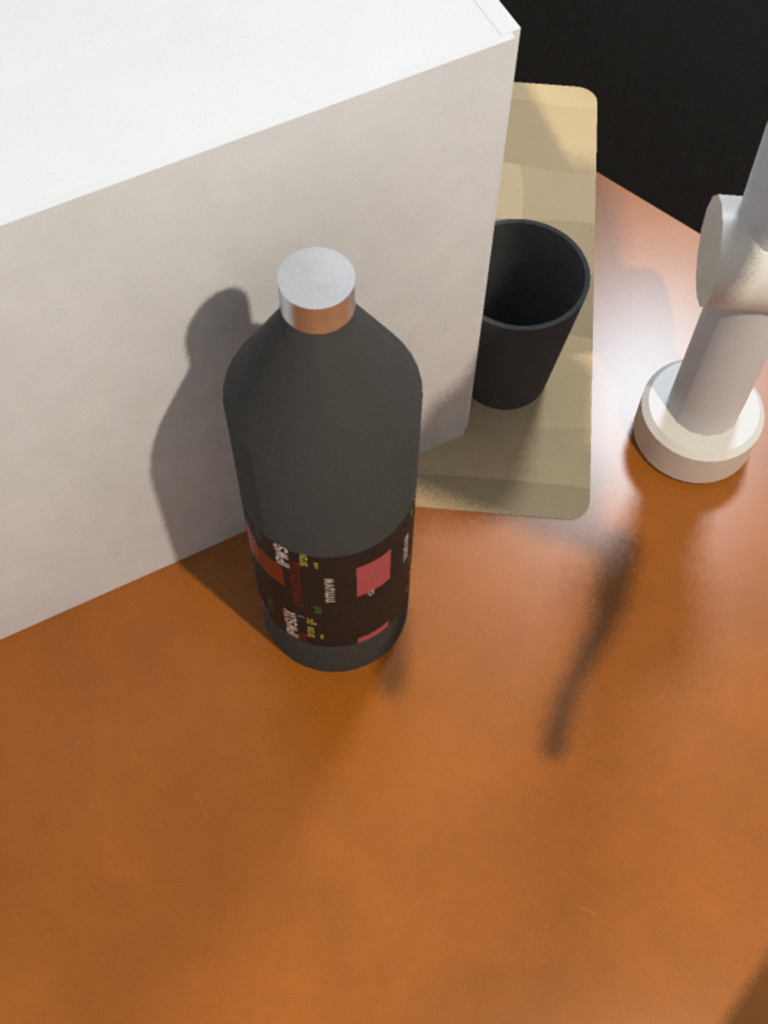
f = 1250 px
the surface at (516, 413) depth: 819 mm
true distance the bottle near (327, 466) to the cup near (526, 296): 327 mm
distance camera to the bottle near (327, 466): 526 mm
the cup near (526, 296) depth value: 807 mm
distance from camera to the surface at (165, 74): 515 mm
lens-to-surface at (761, 299) distance: 641 mm
